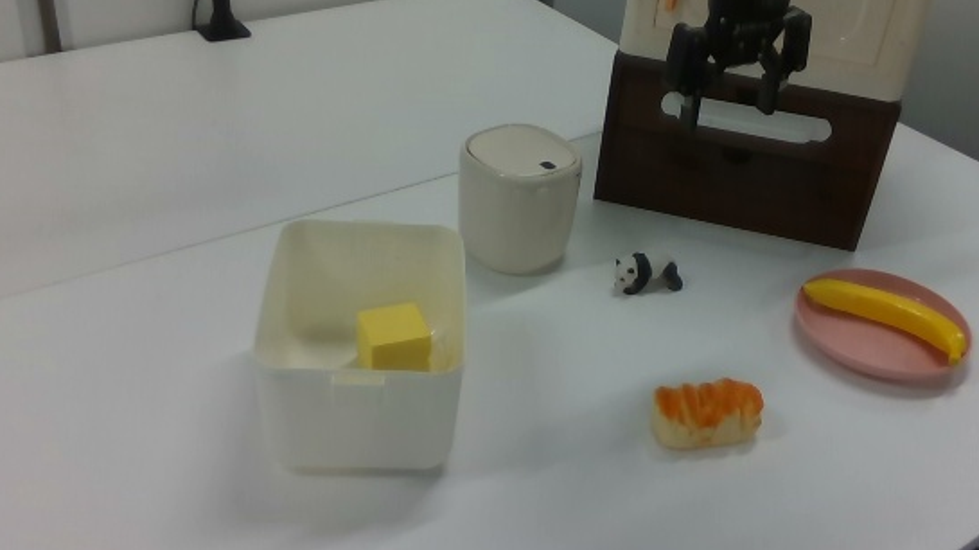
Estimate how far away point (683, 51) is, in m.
1.01
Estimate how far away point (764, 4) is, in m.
0.99
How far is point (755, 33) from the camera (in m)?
1.03
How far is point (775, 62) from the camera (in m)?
1.06
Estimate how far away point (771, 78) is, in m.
1.09
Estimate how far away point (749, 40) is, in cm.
103.5
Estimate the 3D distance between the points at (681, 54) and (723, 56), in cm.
4.1
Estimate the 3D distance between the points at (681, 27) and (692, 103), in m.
0.08
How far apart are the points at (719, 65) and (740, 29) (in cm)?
3.8
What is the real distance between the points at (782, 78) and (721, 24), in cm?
10.5
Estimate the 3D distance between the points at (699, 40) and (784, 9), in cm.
8.1
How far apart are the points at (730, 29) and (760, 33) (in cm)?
3.5
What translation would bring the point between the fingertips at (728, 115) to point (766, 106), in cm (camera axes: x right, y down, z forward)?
4.0, -1.0, 1.1
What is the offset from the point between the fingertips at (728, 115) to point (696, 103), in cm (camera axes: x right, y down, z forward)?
-3.9, -0.7, -4.0
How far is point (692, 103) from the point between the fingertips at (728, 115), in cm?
5.7
